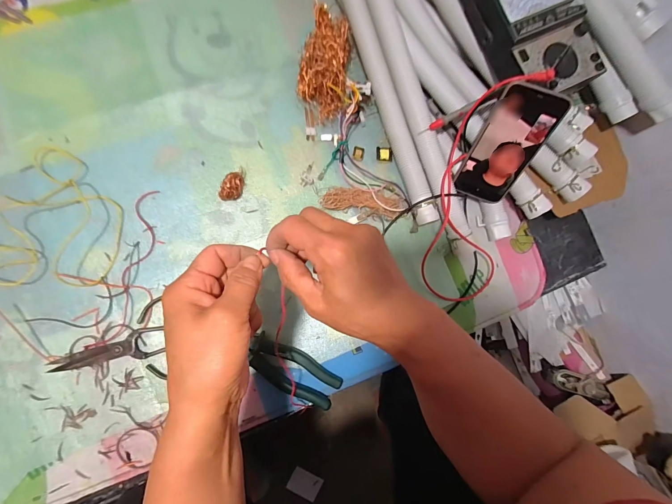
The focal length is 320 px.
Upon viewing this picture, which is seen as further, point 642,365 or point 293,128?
point 642,365

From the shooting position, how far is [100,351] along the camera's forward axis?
0.42m

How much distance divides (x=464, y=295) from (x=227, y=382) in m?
0.38

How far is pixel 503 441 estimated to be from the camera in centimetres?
24.3

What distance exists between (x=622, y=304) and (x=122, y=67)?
966 mm

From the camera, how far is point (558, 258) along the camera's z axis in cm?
51.8

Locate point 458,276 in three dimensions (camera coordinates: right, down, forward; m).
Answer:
(0.186, 0.037, 0.485)

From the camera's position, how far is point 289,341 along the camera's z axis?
1.468ft

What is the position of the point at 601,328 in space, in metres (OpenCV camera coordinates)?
(0.579, 0.167, 0.697)

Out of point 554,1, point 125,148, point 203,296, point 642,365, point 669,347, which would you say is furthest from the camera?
point 642,365

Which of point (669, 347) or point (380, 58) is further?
point (669, 347)

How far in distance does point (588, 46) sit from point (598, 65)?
0.03 meters

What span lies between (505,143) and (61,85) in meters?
0.61

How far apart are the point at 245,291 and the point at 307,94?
357 mm

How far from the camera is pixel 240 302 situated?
0.710 ft

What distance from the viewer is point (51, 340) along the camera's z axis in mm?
420

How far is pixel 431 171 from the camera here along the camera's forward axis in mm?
455

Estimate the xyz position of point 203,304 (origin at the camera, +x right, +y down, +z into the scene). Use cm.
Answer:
(-9.1, 3.6, 22.0)

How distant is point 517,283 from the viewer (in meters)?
0.50

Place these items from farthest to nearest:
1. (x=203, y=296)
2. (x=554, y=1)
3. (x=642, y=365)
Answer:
(x=642, y=365) → (x=554, y=1) → (x=203, y=296)

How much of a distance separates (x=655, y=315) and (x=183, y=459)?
79.1cm

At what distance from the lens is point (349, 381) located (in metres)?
0.45

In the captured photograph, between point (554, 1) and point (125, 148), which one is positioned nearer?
point (554, 1)
